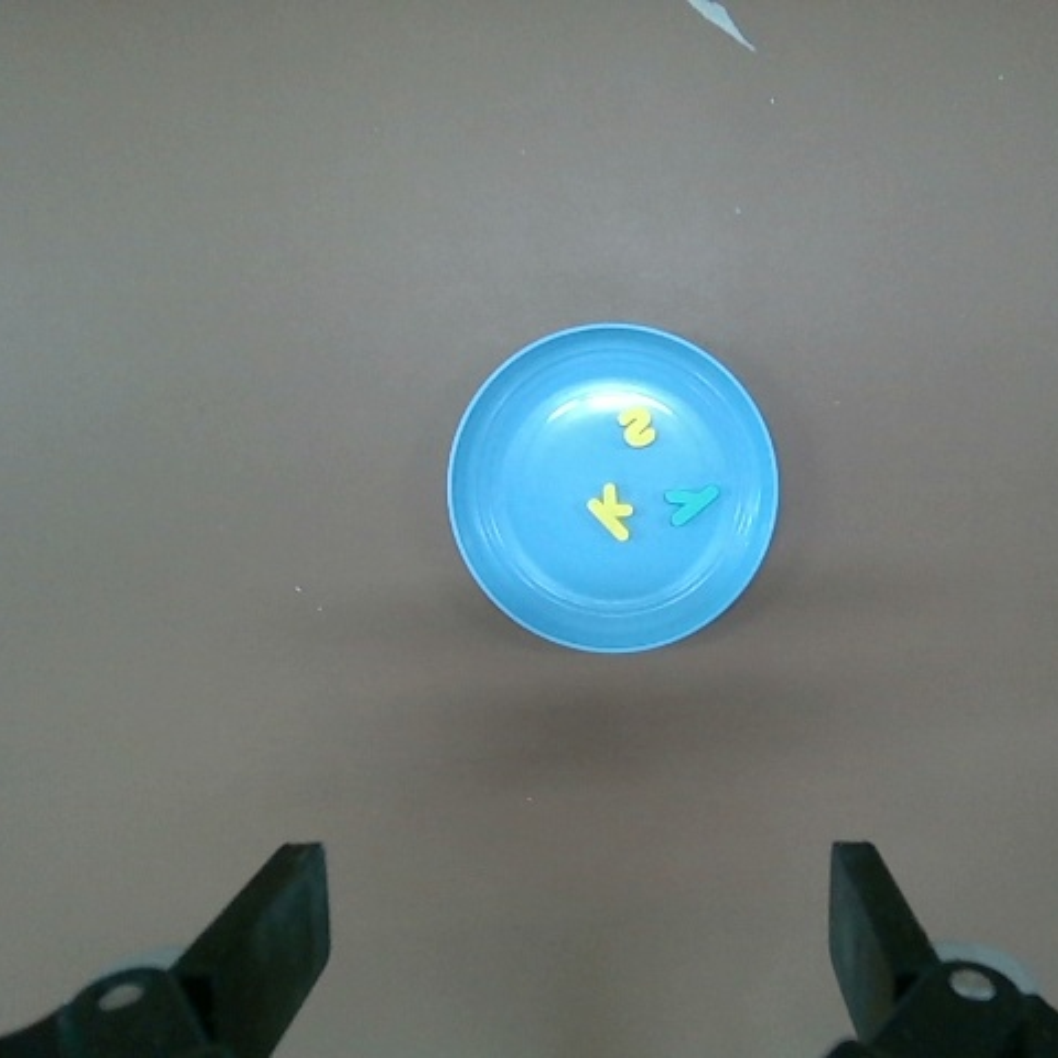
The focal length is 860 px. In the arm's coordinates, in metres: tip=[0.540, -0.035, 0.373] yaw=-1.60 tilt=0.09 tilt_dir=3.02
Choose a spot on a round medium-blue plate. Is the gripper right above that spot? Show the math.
Round medium-blue plate: at (516, 574)
Where the gripper would land: (623, 532)
Error right in the image ~ -0.066 m
Error up in the image ~ -0.023 m
Image right, in the arm's axes = (cos(yaw), sin(yaw)) = (cos(-1.60), sin(-1.60)) = (-0.029, -1.000)
Image up, in the arm's axes = (-sin(yaw), cos(yaw)) = (1.000, -0.029)
Move = error right * image right + error up * image up = -0.066 * (-0.029, -1.000) + (-0.023) * (1.000, -0.029) = (-0.021, 0.067) m
Goal = tip + move = (0.540, -0.035) + (-0.021, 0.067) = (0.519, 0.032) m
Distance to move = sqrt((-0.021)**2 + 0.067**2) = 0.070 m
Lined up (within 0.02 m)? 0.070 >= 0.02, so no
